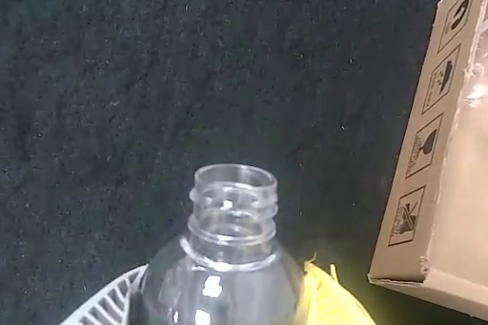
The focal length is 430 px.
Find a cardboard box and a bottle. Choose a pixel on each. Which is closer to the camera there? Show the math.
Cardboard box: at (452, 249), depth ≈ 20.0 cm
Bottle: at (221, 287), depth ≈ 10.3 cm
Depths: 10.3 < 20.0
Closer to the camera: bottle
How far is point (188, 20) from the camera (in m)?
0.21
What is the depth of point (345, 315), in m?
0.10
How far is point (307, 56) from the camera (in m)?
0.21
